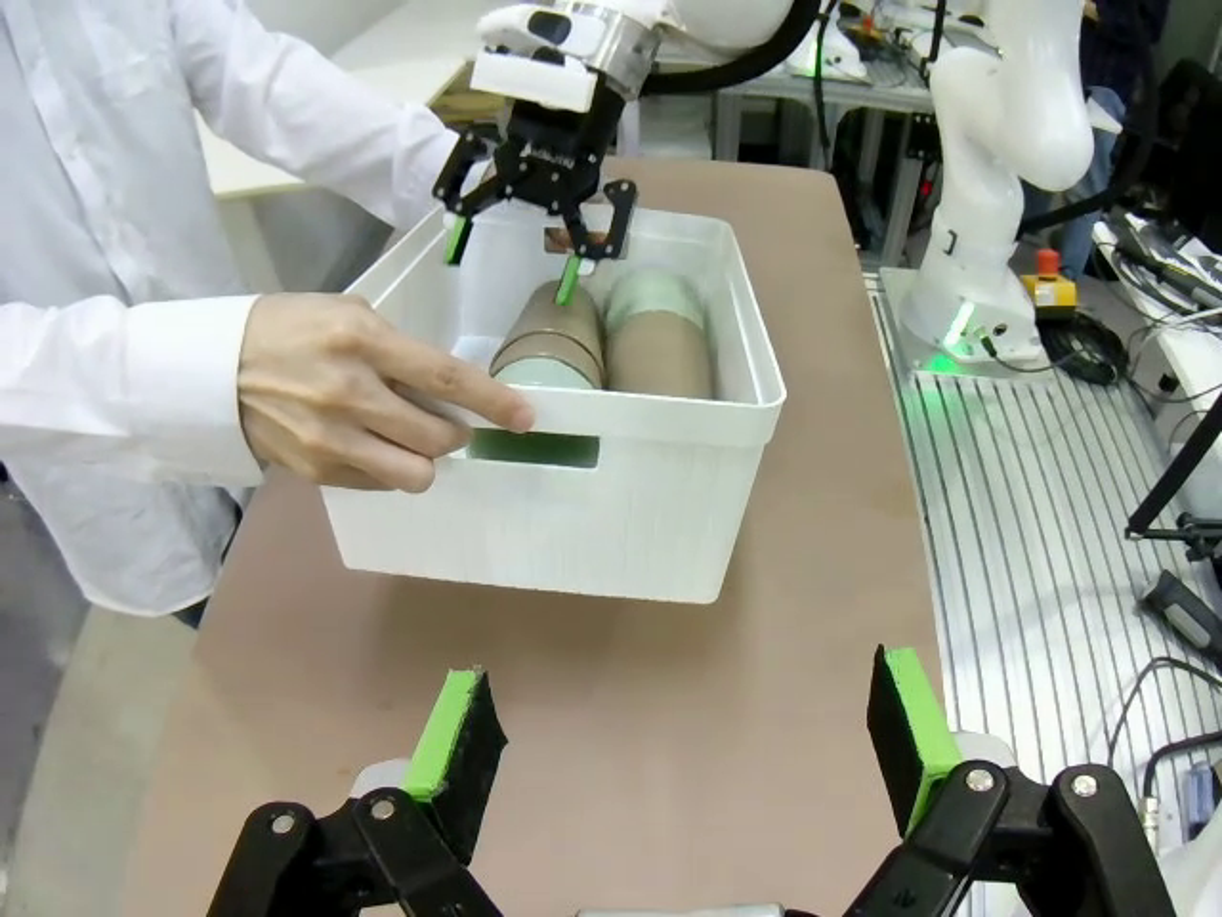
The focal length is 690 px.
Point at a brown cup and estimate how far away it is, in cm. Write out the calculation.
Position in the image: (659, 348)
Edge pixels: (608, 355), (709, 355)
Size in the image = 709 - 608 = 101 px
Physical size: about 7.4 cm
Depth = focal length * physical size / size in the image = 690 * 7.4 / 101 = 50.6 cm
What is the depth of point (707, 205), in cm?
89.0
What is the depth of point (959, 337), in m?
0.880
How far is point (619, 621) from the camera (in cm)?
51.4
